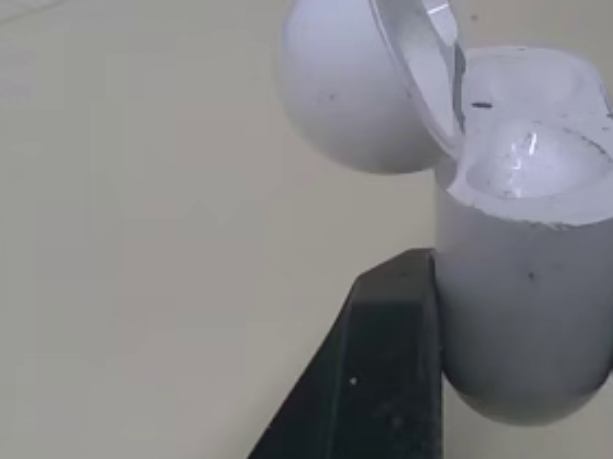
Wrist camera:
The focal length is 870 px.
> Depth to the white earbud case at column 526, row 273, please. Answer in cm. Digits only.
7.7
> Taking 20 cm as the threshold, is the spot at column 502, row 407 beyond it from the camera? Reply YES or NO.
NO
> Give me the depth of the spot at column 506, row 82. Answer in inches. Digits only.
3.7
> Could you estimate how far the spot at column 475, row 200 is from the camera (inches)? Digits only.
3.0
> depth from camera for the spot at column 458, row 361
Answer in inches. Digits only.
3.4
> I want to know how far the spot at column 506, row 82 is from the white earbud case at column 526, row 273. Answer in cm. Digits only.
2.6
